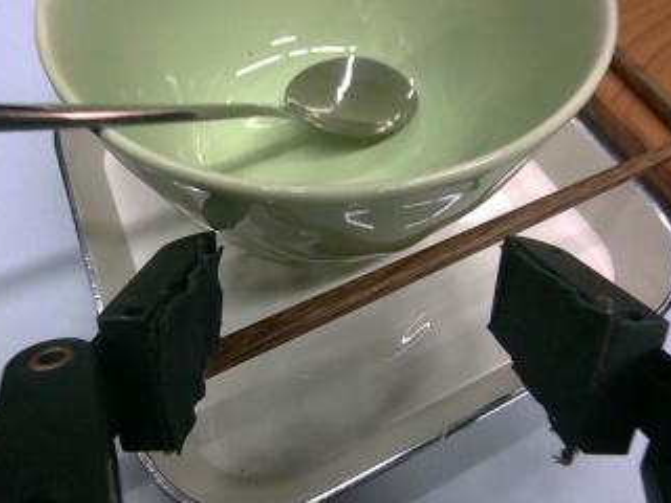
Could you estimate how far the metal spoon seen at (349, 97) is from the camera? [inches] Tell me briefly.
Approximately 5.4in.
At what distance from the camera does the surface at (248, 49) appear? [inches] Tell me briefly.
Looks like 5.8in.
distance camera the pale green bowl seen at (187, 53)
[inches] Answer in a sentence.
That's 5.3in.
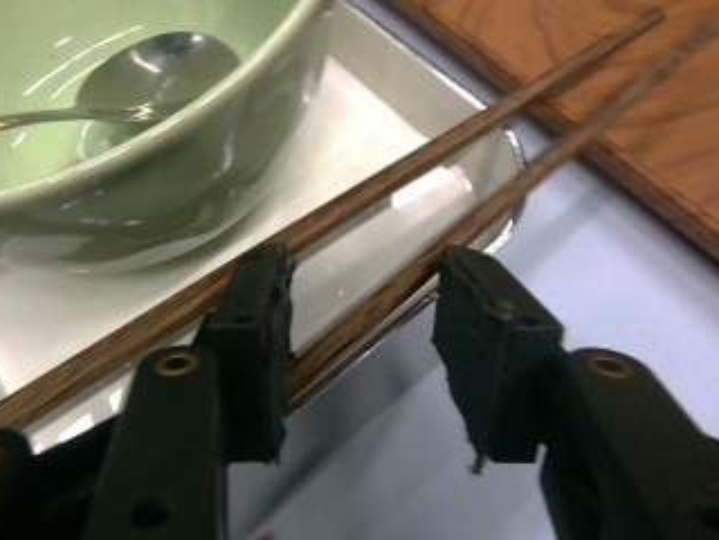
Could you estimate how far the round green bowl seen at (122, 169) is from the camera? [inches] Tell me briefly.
Approximately 2.7in.
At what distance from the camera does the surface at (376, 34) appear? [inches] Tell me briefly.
Looks like 5.6in.
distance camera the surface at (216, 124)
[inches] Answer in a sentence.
That's 2.9in.
